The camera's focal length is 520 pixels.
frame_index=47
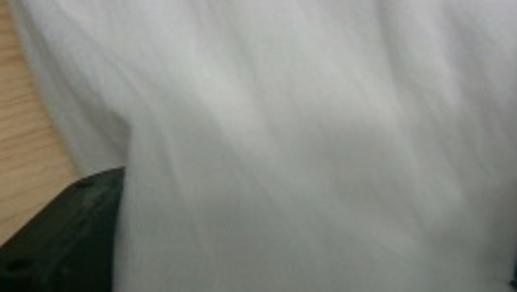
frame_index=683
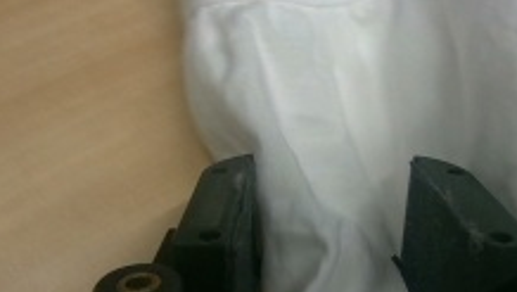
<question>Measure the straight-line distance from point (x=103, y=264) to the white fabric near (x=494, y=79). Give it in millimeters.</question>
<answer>roughly 105 mm</answer>
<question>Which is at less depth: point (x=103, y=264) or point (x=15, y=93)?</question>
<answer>point (x=103, y=264)</answer>
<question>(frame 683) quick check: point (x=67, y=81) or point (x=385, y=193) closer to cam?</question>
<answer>point (x=385, y=193)</answer>
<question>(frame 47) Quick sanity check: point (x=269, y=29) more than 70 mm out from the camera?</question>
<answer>yes</answer>
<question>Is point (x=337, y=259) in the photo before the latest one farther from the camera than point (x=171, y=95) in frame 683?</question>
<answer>no</answer>
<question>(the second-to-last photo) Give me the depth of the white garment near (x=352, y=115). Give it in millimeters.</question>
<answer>roughly 131 mm</answer>
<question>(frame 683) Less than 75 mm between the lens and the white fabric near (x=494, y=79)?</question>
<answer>no</answer>
